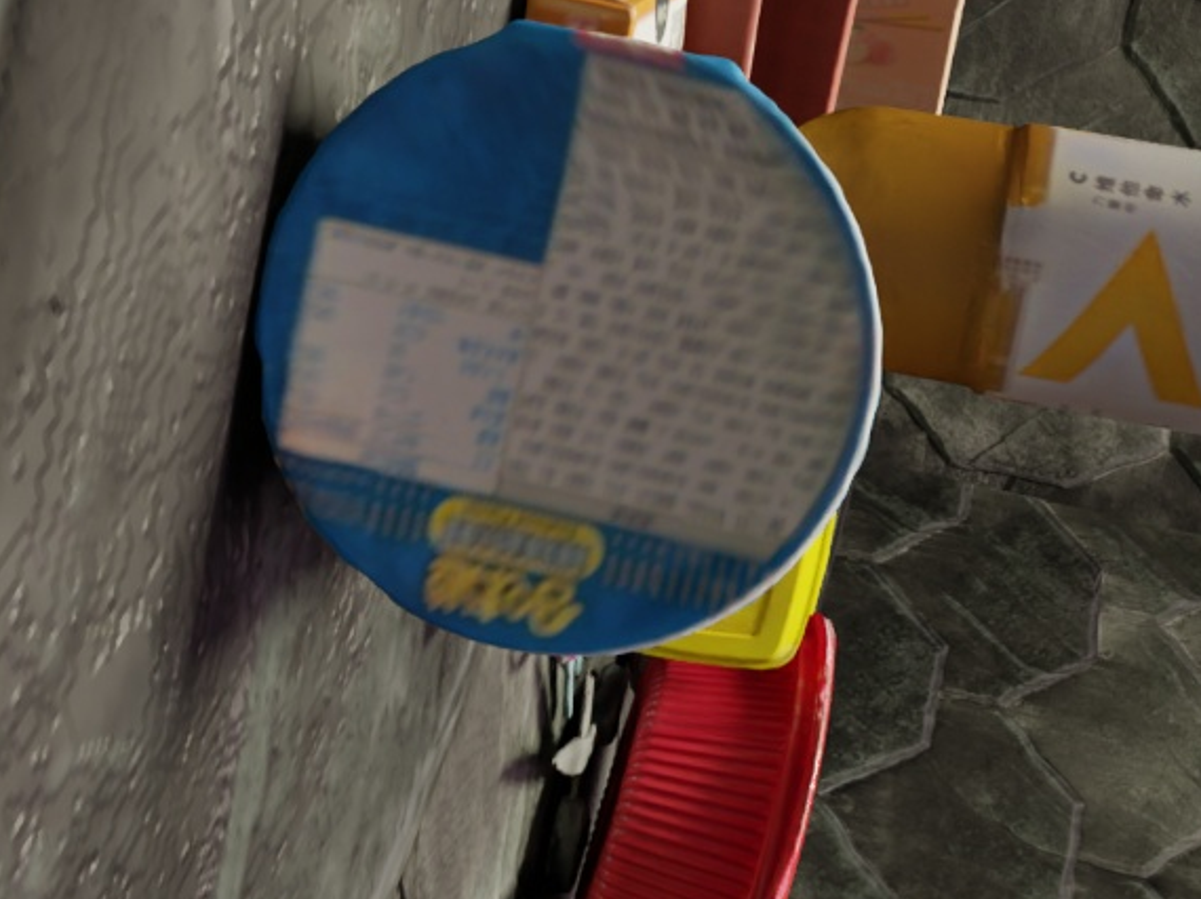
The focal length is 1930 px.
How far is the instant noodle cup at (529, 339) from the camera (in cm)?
35.2
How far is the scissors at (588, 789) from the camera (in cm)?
69.8
